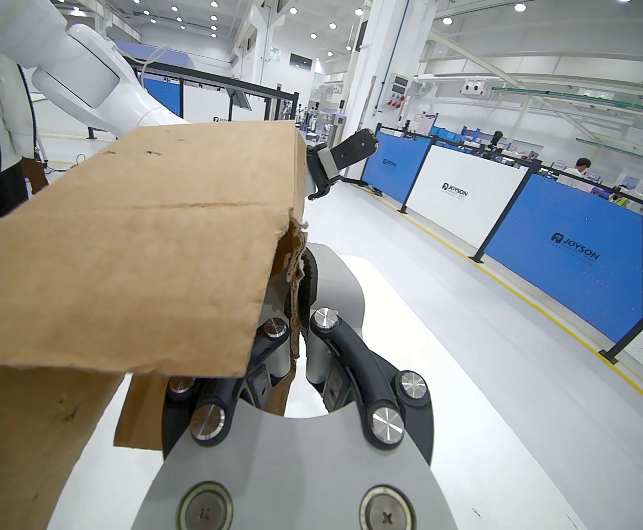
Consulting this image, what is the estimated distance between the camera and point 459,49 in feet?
12.88

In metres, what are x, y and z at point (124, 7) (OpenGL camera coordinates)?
(-3.780, 5.209, -4.430)

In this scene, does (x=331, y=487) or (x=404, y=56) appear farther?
(x=404, y=56)

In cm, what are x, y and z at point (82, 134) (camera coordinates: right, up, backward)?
(-422.1, 237.6, -429.7)

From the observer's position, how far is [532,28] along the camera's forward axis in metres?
3.56

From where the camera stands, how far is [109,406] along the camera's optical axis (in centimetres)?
27.4

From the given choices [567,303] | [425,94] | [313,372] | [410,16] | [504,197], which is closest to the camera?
[313,372]

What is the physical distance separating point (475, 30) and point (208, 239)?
665.2 cm

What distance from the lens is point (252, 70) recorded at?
4.64m

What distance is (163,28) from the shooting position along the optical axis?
468.3 cm

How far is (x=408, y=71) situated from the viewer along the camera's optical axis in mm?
3277

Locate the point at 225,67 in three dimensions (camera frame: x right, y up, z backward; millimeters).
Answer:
(-1891, 4259, -5159)

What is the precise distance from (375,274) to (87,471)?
1.983 ft

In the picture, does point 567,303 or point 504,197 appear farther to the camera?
point 504,197

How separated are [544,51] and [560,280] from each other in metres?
4.26

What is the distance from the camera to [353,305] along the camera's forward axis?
10.8cm

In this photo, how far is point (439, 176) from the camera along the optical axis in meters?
3.07

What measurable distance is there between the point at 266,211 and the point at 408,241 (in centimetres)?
285.2

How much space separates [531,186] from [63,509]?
10.559 feet

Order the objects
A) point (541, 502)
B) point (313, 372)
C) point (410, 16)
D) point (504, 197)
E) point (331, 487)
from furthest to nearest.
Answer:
point (410, 16) > point (504, 197) > point (541, 502) > point (313, 372) > point (331, 487)

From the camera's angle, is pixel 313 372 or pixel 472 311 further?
pixel 472 311

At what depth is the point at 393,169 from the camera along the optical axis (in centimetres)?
374.7

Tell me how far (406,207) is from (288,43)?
4.28m
